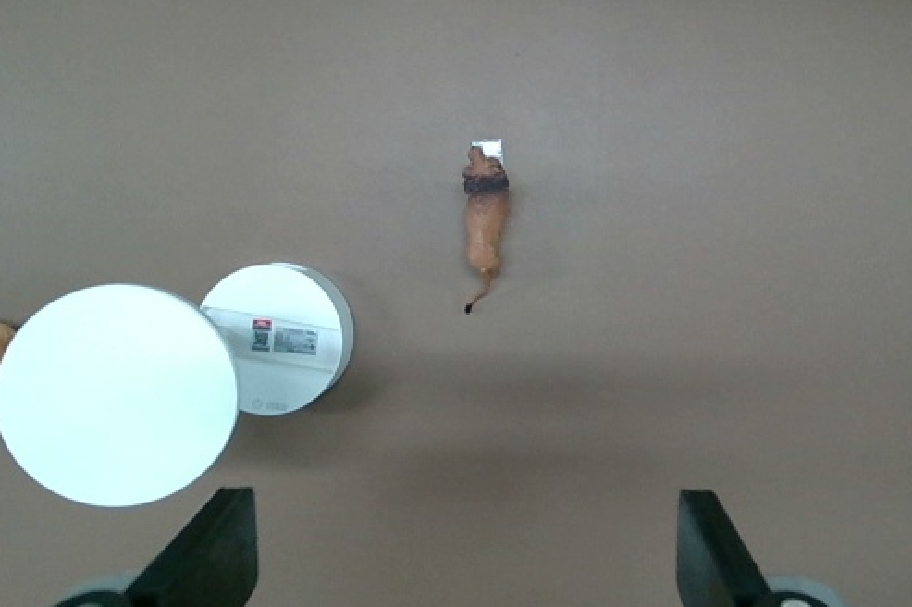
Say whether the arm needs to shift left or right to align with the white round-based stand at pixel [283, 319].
Left, no doubt.

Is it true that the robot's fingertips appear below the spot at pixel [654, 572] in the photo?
No.

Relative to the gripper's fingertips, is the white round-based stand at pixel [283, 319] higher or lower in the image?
The white round-based stand at pixel [283, 319] is higher in the image.

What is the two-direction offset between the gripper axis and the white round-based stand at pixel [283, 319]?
You'd move 16.8 cm to the left and 3.6 cm down.

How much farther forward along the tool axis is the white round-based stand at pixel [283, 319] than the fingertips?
The white round-based stand at pixel [283, 319]: 38.6 cm.

